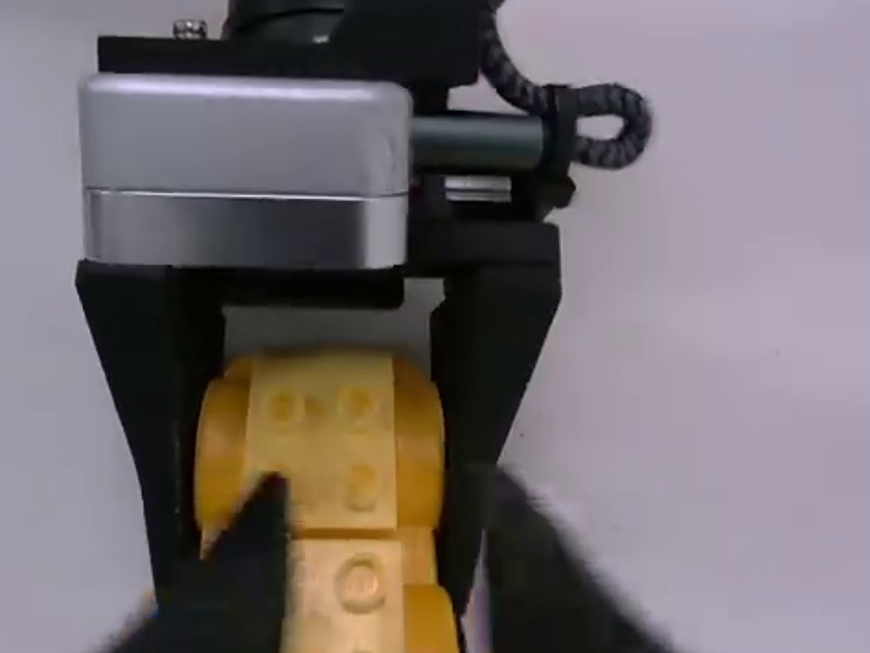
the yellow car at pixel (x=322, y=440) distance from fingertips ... 5.9 cm
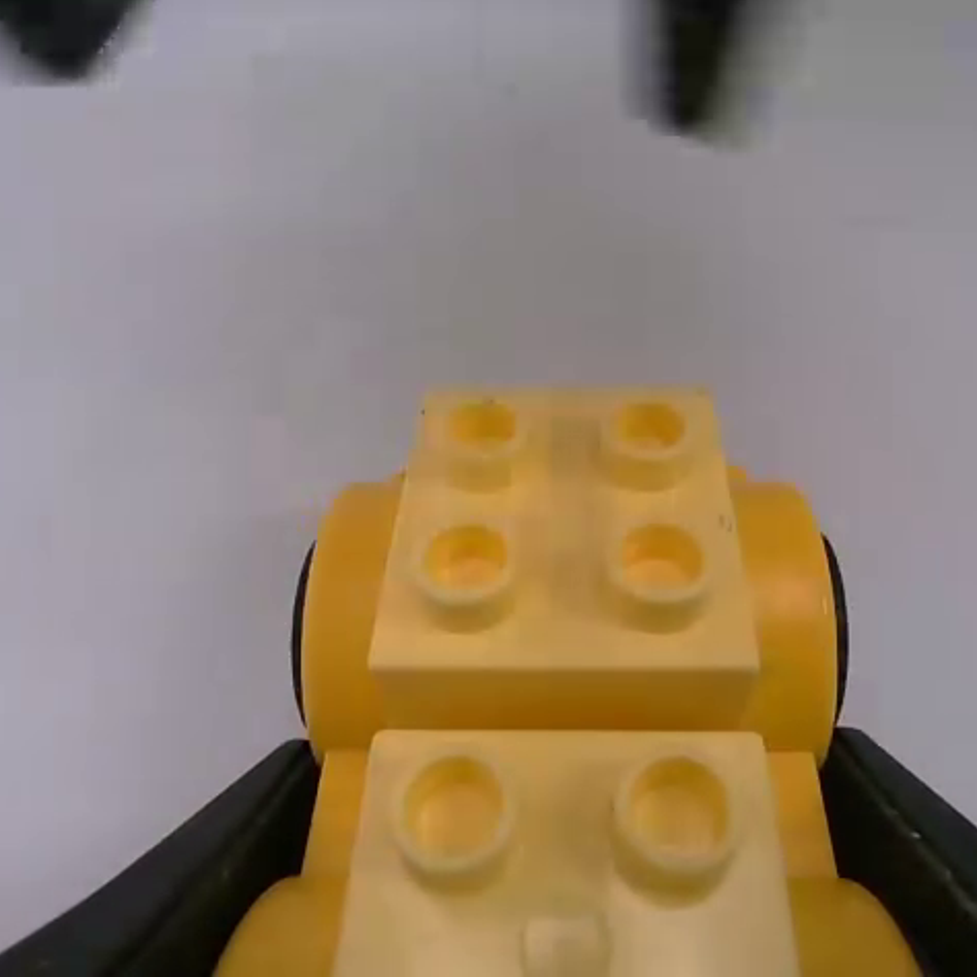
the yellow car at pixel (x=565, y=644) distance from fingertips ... 3.4 cm
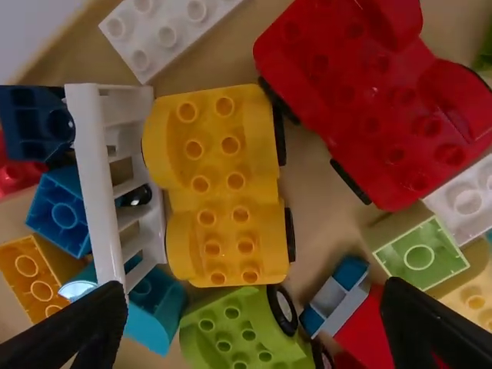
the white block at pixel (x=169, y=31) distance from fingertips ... 12.1 cm
